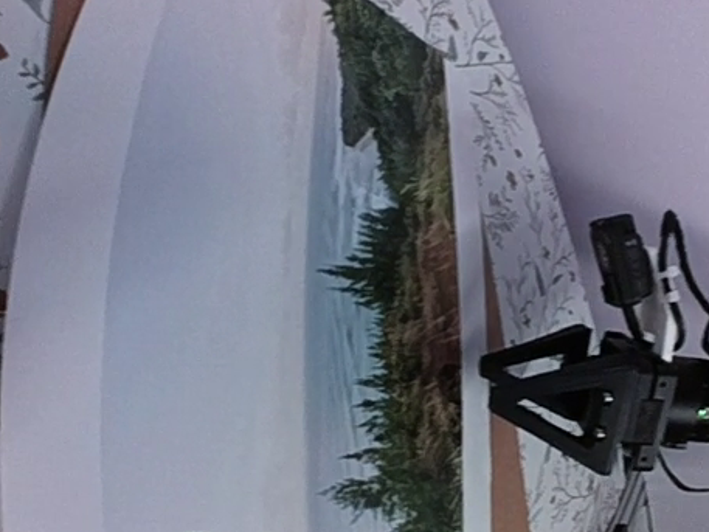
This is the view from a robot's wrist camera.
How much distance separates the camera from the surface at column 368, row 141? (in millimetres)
309 mm
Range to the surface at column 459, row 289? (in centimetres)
34.5 cm
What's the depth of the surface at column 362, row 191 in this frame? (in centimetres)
29.6 cm
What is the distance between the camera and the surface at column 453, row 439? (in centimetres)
31.0 cm
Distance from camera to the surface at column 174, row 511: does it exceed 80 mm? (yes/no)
yes
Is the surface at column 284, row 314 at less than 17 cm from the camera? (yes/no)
no
